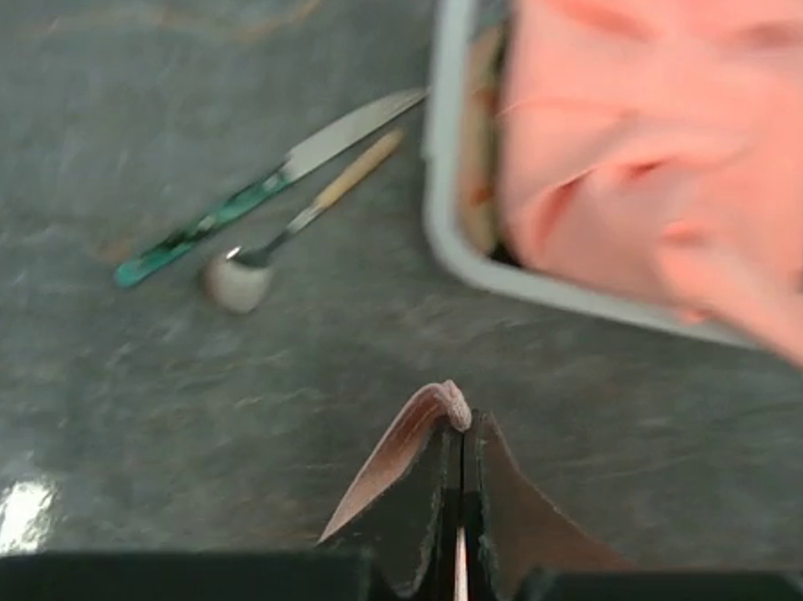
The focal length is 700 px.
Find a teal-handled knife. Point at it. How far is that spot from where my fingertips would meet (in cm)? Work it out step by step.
Where the fingertips would meet: pixel (464, 432), depth ≈ 14.9 cm
Teal-handled knife: pixel (348, 129), depth ≈ 44.7 cm
Forward = object depth - fingertip depth = 44.7 - 14.9 = 29.8 cm
Right of the fingertips ≈ -7.7 cm
Down from the fingertips ≈ -15.7 cm
Straight-line distance = sqrt(forward^2 + right^2 + down^2) = sqrt(29.8^2 + (-7.7)^2 + (-15.7)^2) = 34.6 cm
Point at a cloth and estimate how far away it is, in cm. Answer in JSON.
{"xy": [673, 65], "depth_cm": 42.0}
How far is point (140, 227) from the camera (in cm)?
39.1
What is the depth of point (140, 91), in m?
0.403
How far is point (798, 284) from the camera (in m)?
0.462
